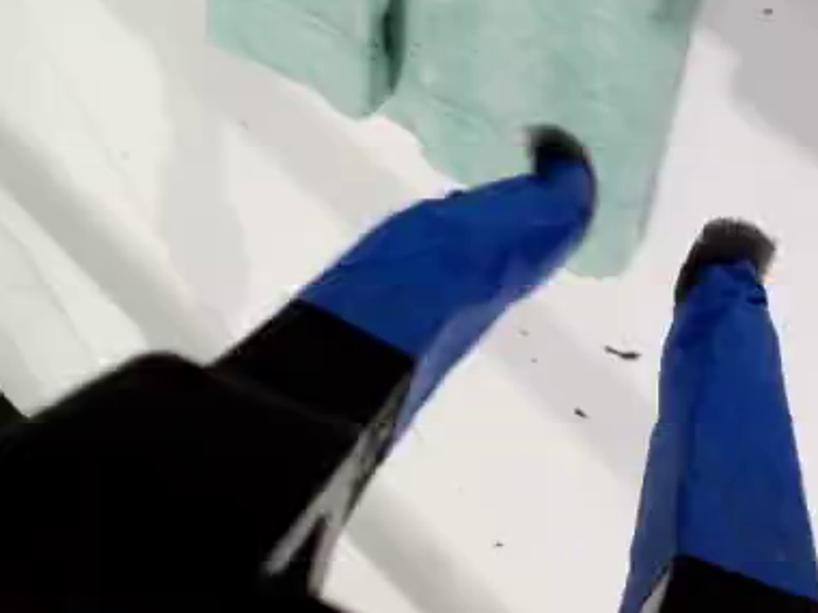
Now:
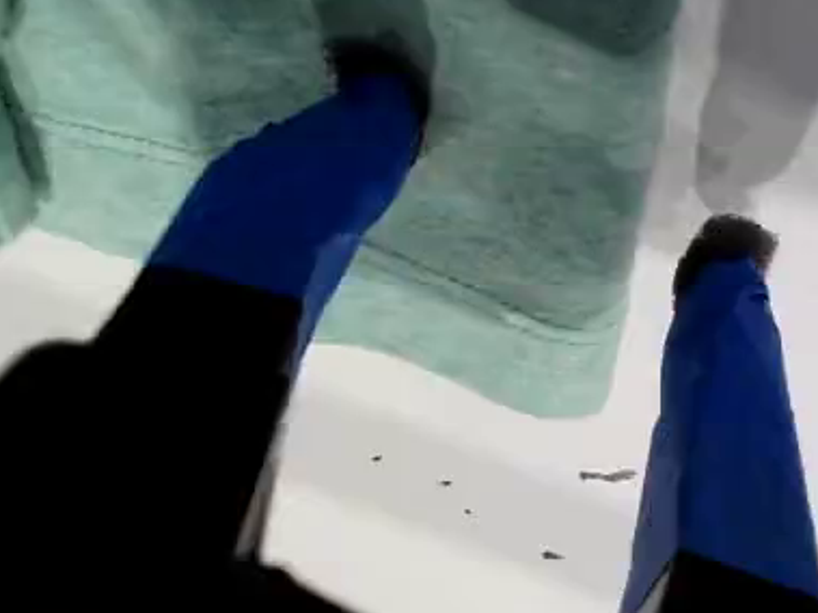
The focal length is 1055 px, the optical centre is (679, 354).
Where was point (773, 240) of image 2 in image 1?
moved
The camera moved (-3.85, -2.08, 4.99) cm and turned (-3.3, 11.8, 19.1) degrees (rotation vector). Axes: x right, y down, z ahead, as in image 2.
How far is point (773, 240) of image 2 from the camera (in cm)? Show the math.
In image 1: it moved, so can't triangulate
Depth ≈ 14.1 cm
